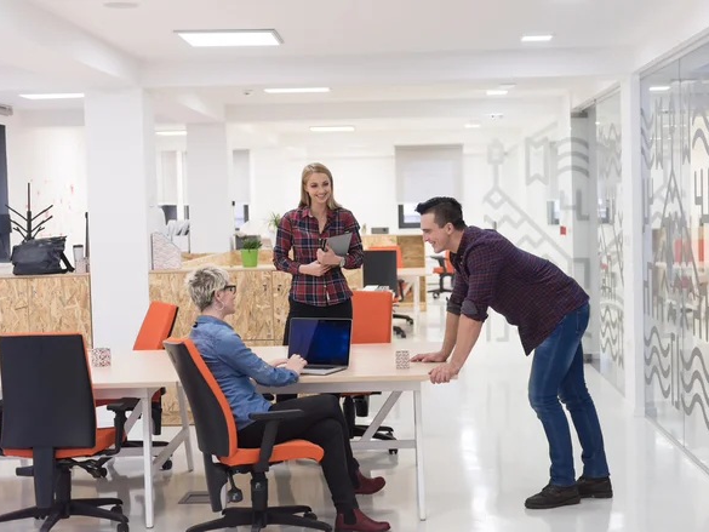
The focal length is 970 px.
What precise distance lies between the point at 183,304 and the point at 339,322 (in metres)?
2.99

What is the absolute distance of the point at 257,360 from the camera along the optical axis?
4.22 meters

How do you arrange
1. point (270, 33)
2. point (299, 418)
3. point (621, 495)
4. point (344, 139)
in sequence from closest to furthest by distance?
point (299, 418), point (621, 495), point (270, 33), point (344, 139)

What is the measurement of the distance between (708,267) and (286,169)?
1345cm

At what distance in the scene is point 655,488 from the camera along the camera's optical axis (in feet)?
17.0

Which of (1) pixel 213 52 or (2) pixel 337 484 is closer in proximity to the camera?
(2) pixel 337 484

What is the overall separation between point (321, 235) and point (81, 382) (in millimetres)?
1749

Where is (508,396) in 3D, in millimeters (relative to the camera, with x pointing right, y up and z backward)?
(1248, -1061, -7824)

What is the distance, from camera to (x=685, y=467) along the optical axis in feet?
18.4

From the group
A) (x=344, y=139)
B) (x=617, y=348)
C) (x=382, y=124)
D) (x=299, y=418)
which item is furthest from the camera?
(x=344, y=139)

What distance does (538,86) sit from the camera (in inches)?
328

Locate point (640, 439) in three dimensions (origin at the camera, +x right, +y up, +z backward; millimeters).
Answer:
(1871, -1134, -6311)

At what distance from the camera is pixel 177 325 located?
7332 millimetres

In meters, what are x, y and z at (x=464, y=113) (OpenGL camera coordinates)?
(1.27, 1.76, -11.11)

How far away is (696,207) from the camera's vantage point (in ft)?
18.5

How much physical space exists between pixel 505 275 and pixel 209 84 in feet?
11.9

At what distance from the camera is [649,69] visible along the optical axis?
6.68 meters

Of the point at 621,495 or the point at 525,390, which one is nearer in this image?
the point at 621,495

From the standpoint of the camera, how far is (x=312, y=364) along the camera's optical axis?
184 inches

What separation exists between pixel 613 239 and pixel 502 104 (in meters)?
3.61

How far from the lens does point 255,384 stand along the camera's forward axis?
461cm

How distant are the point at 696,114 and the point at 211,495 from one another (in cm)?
349
